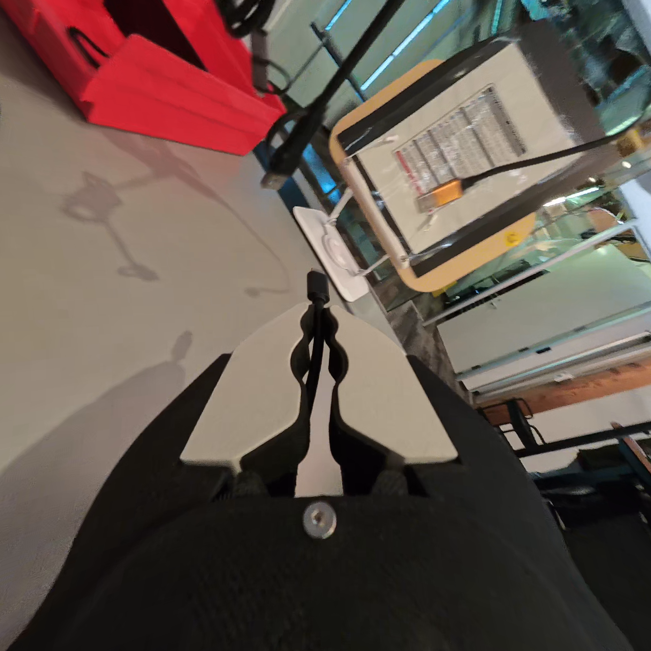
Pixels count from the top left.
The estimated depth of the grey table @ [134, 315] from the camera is 23.0 cm.
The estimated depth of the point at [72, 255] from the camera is 21.4 cm.
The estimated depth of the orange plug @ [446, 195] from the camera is 47.3 cm.
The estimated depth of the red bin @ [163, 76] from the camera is 27.0 cm.
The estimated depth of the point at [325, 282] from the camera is 15.4 cm.
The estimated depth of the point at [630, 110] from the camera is 287.9 cm.
